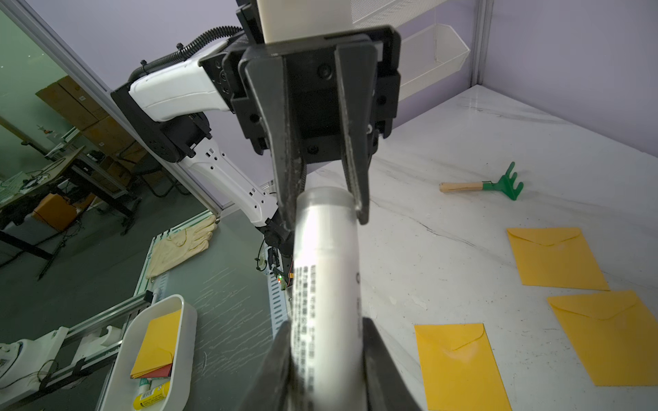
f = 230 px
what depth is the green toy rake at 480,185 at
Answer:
about 526 mm
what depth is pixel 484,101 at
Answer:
about 710 mm
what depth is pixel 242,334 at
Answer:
about 529 mm
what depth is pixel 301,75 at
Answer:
about 119 mm
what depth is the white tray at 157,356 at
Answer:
about 514 mm
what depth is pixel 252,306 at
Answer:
about 563 mm
